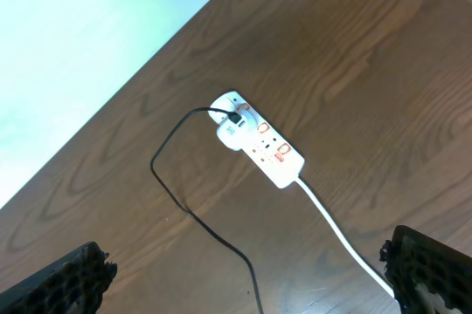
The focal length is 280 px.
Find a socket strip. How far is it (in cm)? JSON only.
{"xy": [276, 157], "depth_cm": 48.4}
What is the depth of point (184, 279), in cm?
51.8
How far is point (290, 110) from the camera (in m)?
0.52
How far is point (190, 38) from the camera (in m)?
0.61
